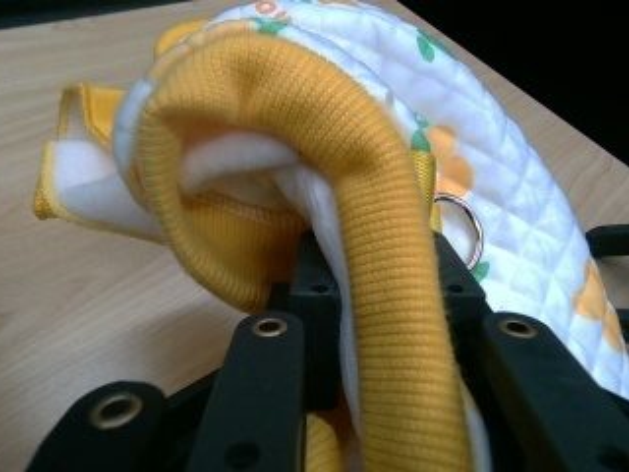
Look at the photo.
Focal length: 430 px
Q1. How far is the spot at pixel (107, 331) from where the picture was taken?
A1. Around 21.0 centimeters.

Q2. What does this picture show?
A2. Black gripper jaws are holding a ribbed yellow edge of a quilted white fabric item with a flower print, above a light wood-grain surface.

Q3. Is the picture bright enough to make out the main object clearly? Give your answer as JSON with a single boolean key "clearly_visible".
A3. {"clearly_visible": true}

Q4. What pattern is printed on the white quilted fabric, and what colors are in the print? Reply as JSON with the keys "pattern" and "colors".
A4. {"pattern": "floral", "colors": ["orange", "green"]}

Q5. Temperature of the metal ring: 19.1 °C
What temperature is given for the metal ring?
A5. The metal ring's temperature is given as 19.1 °C.

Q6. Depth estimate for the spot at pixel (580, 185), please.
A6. Around 35.0 centimeters.

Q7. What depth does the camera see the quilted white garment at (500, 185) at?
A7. Around 11.7 centimeters.

